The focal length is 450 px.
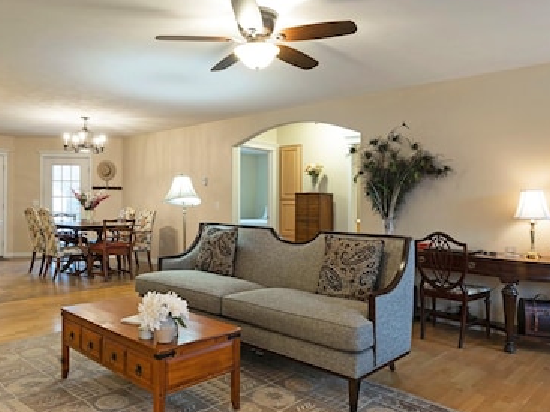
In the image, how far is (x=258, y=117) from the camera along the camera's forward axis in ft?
21.5

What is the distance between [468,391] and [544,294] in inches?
67.3

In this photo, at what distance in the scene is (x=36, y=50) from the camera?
3605 millimetres

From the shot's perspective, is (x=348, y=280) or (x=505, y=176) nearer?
(x=348, y=280)

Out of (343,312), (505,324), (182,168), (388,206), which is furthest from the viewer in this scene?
(182,168)

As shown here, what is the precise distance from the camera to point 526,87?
4.29 m

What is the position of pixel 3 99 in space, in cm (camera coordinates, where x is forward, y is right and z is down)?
(535, -341, -134)

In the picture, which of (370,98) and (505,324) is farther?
(370,98)

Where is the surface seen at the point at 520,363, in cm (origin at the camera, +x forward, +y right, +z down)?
(369, 192, 123)

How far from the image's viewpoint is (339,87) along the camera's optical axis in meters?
5.02

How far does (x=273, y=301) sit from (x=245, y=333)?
0.34m

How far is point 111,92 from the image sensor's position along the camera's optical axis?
5.09 m

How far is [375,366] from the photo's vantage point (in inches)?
112

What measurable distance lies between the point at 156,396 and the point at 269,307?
108 cm

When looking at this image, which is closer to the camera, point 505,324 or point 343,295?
point 343,295

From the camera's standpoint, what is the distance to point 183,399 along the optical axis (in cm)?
273

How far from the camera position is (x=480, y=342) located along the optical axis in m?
4.21

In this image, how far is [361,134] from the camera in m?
5.40

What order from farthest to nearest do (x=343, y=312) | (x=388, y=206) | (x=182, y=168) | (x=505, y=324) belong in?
(x=182, y=168) → (x=388, y=206) → (x=505, y=324) → (x=343, y=312)

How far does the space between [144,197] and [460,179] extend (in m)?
6.07

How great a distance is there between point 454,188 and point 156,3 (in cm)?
344

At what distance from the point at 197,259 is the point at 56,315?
1.60 m

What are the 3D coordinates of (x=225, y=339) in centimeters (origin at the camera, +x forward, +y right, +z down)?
(257, -29, 77)
